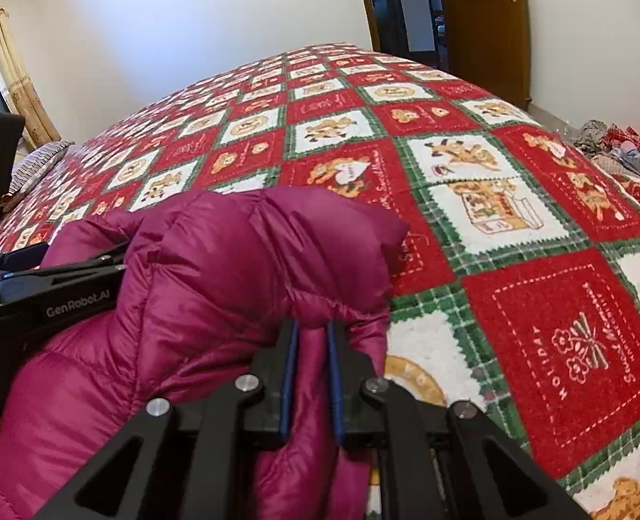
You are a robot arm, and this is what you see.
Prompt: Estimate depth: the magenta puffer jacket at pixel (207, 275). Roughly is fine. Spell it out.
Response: ten centimetres

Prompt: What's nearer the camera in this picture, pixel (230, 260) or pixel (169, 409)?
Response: pixel (169, 409)

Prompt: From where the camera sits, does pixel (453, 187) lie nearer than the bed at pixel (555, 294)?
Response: no

